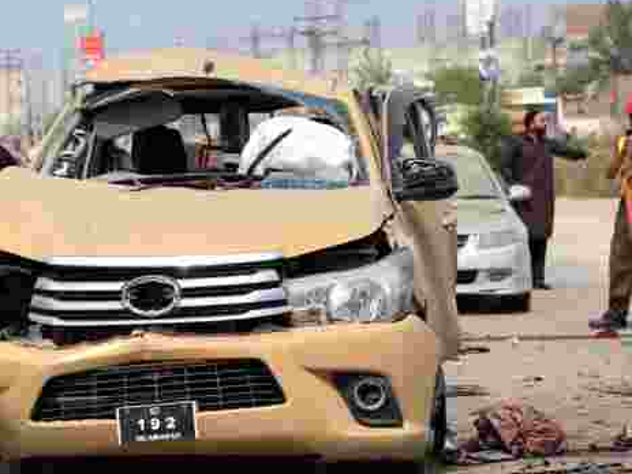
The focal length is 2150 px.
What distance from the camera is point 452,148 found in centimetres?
2284

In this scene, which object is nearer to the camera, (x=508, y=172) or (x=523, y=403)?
(x=523, y=403)

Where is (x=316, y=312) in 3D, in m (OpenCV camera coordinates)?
(0.00, 0.28, 8.06)

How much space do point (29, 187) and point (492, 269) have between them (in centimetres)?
1135

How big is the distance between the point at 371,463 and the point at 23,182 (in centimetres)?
198

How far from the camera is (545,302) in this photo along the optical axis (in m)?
21.5

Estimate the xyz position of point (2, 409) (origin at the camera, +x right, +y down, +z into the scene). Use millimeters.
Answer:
(-1156, 634, 7890)

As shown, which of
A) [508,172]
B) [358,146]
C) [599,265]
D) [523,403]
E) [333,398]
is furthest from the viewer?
[599,265]

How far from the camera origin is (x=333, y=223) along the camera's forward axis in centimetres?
825

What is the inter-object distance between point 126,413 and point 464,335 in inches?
393

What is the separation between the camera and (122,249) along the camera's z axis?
26.3 ft

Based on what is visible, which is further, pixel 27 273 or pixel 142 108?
pixel 142 108

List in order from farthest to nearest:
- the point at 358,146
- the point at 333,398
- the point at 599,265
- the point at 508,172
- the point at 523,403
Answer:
1. the point at 599,265
2. the point at 508,172
3. the point at 523,403
4. the point at 358,146
5. the point at 333,398

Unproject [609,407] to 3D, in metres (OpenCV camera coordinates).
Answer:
(1.67, 0.97, 12.37)

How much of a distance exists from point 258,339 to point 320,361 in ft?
0.78

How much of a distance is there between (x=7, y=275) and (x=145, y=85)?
6.23 ft

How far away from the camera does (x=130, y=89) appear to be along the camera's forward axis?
993 centimetres

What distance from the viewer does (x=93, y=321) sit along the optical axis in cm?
797

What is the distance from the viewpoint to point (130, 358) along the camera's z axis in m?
7.79

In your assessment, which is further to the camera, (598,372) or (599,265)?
(599,265)

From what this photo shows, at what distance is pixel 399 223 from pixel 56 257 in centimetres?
161

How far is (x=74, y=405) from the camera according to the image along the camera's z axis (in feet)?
25.8

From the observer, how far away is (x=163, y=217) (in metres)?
8.30
